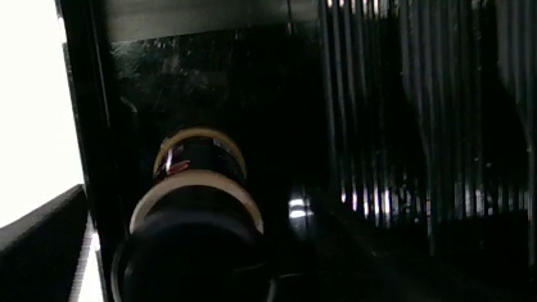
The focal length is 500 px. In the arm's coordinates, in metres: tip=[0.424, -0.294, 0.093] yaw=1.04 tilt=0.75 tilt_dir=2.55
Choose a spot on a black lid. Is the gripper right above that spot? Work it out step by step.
Black lid: at (194, 275)
Spot straight below the gripper: (199, 195)
Gap right in the image ≈ -0.001 m
Gap up in the image ≈ -0.008 m
Image right, in the arm's axes = (cos(yaw), sin(yaw)) = (cos(1.04), sin(1.04)) = (0.506, 0.862)
Image up, in the arm's axes = (-sin(yaw), cos(yaw)) = (-0.862, 0.506)
Move = gap right × image right + gap up × image up = -0.001 × (0.506, 0.862) + (-0.008) × (-0.862, 0.506) = (0.006, -0.005) m
New position = tip + move = (0.424, -0.294) + (0.006, -0.005) = (0.430, -0.299) m
Distance to move = √(0.006² + (-0.005)²) = 0.008 m
Lined up (within 0.02 m)? 0.008 < 0.02, so yes
